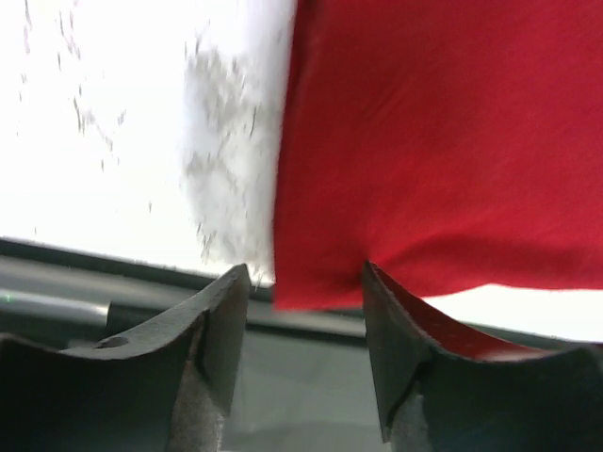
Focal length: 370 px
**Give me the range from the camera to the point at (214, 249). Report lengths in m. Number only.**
0.150

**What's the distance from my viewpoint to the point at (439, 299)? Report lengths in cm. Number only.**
18.3

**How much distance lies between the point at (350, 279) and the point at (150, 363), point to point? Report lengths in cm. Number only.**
10.7

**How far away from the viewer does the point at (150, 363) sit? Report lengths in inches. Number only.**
2.4

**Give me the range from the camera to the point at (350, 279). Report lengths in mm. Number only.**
158

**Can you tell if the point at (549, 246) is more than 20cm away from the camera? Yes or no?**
No

